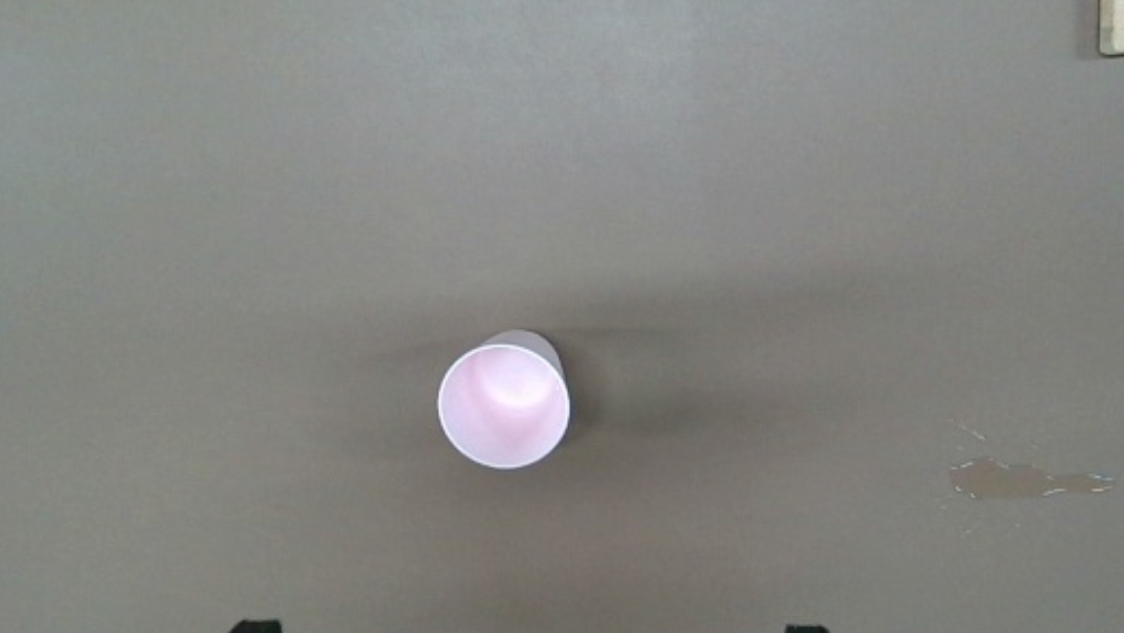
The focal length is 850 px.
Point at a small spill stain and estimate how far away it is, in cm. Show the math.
Position in the image: (1022, 481)
Endpoints: (950, 478), (1107, 478)
Span in the image = 1107 − 950 = 157 px
Actual span ≈ 10.9 cm
Depth = focal length × actual span / span in the image = 850 × 10.9 / 157 = 59.0 cm
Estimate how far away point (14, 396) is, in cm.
58.0
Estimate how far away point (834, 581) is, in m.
0.603
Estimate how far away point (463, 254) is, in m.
0.554
